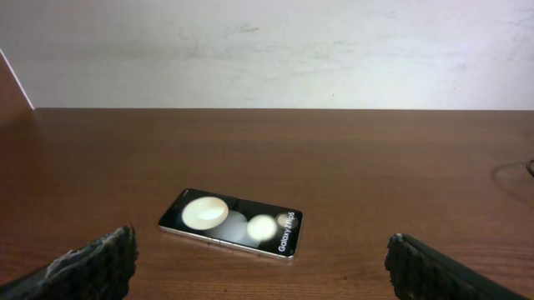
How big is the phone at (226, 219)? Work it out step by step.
Physical span ≈ 16.3 cm
Edges: (170, 207), (297, 236)
Span in pixels = √((297 − 170)² + (236 − 207)²) = 130 px
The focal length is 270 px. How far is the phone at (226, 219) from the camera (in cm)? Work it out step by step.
Depth = focal length × physical span / span in pixels = 270 × 16.3 / 130 = 33.9 cm
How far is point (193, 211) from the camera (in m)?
0.333
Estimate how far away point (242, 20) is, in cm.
52.3
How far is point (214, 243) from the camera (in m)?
0.303
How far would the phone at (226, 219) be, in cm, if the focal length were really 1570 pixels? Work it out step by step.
Depth = focal length × physical span / span in pixels = 1570 × 16.3 / 130 = 196.9 cm
